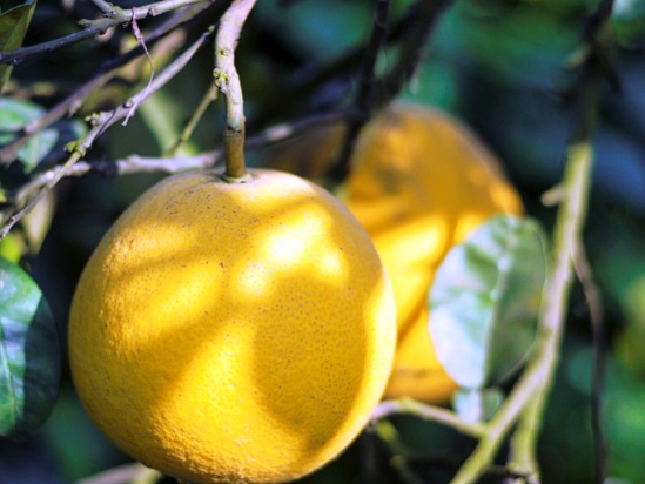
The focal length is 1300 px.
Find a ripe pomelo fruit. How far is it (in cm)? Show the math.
Pixel: (234, 328)
Endpoints: (76, 384), (387, 276)
Apparent size = sqrt((387 - 76)^2 + (384 - 276)^2) = 329 px
Physical size: about 11.4 cm
Depth = focal length * physical size / apparent size = 1300 * 11.4 / 329 = 45.0 cm
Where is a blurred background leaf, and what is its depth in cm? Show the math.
Pixel: (489, 301)
Endpoints: (463, 387), (512, 216)
Apparent size = sqrt((512 - 463)^2 + (387 - 216)^2) = 178 px
Physical size: about 8.0 cm
Depth = focal length * physical size / apparent size = 1300 * 8.0 / 178 = 58.4 cm
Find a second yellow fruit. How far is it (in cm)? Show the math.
Pixel: (412, 215)
Endpoints: (398, 102), (436, 401)
Apparent size = sqrt((436 - 398)^2 + (401 - 102)^2) = 301 px
Physical size: about 14.6 cm
Depth = focal length * physical size / apparent size = 1300 * 14.6 / 301 = 63.1 cm
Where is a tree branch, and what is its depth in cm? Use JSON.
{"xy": [93, 134], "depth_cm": 46.2}
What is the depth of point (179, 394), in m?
0.45
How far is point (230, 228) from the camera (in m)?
0.46
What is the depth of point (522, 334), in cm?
59.1
